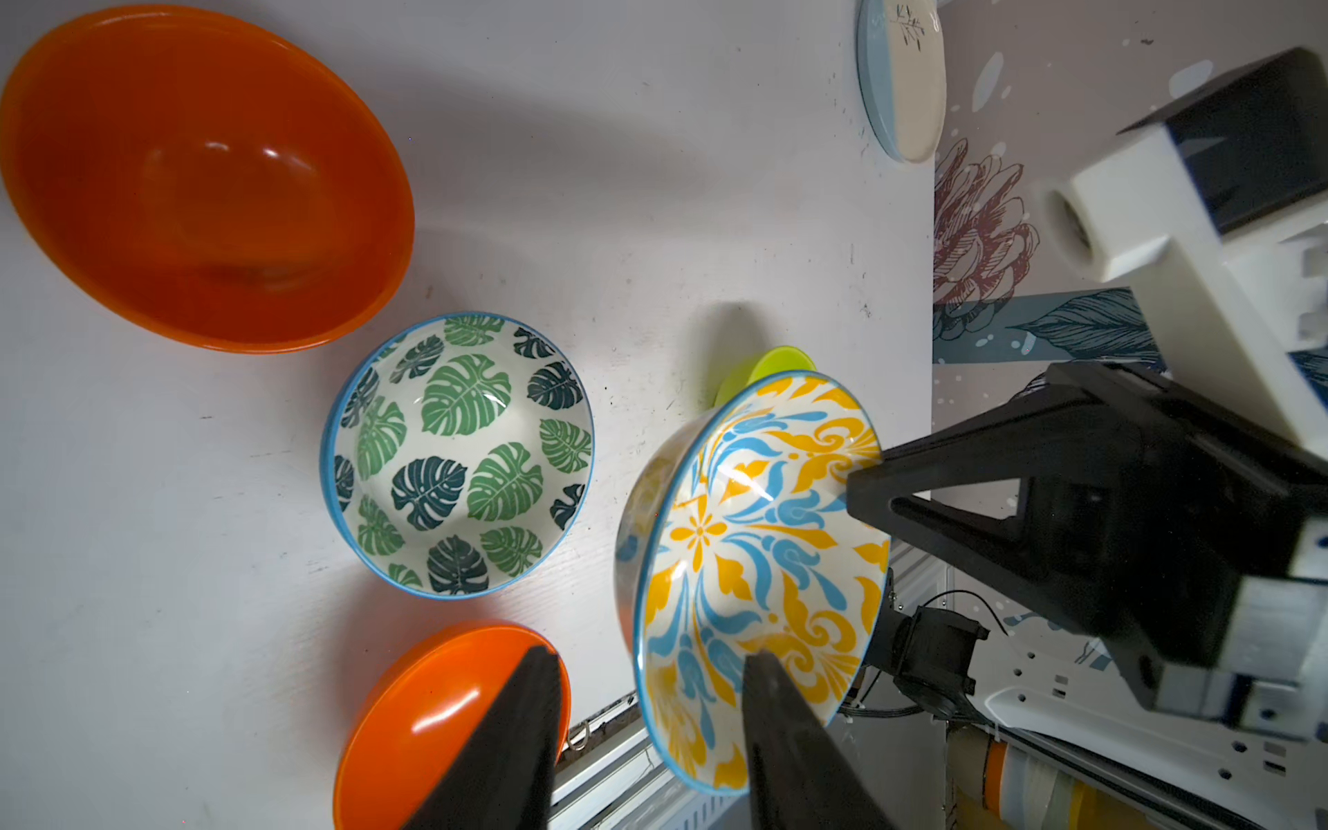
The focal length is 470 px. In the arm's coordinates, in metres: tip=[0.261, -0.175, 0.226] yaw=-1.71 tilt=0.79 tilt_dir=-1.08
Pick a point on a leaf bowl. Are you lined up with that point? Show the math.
Leaf bowl: pixel (458, 436)
Where the gripper would land if lowered straight down: (426, 501)
Offset right in the image ≈ 0.017 m
Offset up in the image ≈ 0.031 m
Image right, in the arm's axes = (cos(yaw), sin(yaw)) = (cos(-1.71), sin(-1.71)) = (-0.139, -0.990)
Image up, in the arm's axes = (-sin(yaw), cos(yaw)) = (0.990, -0.139)
Move = offset right · image right + offset up · image up = 0.017 · (-0.139, -0.990) + 0.031 · (0.990, -0.139) = (0.028, -0.021) m
New position = tip + move = (0.261, -0.175) + (0.028, -0.021) = (0.289, -0.196) m
Length of the move = √(0.028² + (-0.021)²) = 0.035 m
Lined up (within 0.02 m)? 0.035 ≥ 0.02, so no
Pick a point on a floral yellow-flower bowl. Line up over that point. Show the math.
Floral yellow-flower bowl: pixel (749, 566)
Where the gripper would land if lowered straight down: (426, 501)
Offset right in the image ≈ 0.090 m
Offset up in the image ≈ -0.015 m
Image right, in the arm's axes = (cos(yaw), sin(yaw)) = (cos(-1.71), sin(-1.71)) = (-0.139, -0.990)
Image up, in the arm's axes = (-sin(yaw), cos(yaw)) = (0.990, -0.139)
Move = offset right · image right + offset up · image up = 0.090 · (-0.139, -0.990) + (-0.015) · (0.990, -0.139) = (-0.027, -0.087) m
New position = tip + move = (0.261, -0.175) + (-0.027, -0.087) = (0.234, -0.262) m
Length of the move = √((-0.027)² + (-0.087)²) = 0.091 m
Lined up to begin with (within 0.02 m)? 0.091 ≥ 0.02, so no
